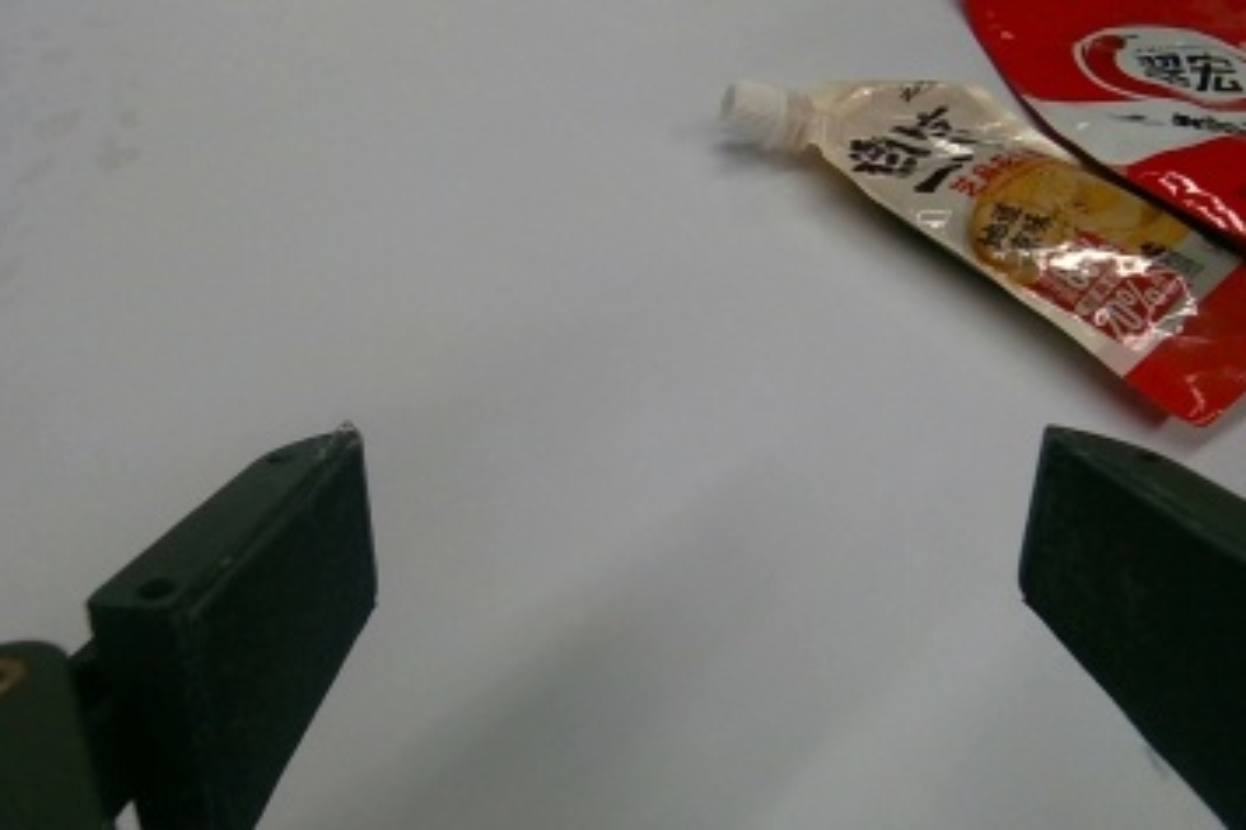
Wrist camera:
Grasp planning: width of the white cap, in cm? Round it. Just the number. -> 2
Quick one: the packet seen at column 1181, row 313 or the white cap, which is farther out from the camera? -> white cap
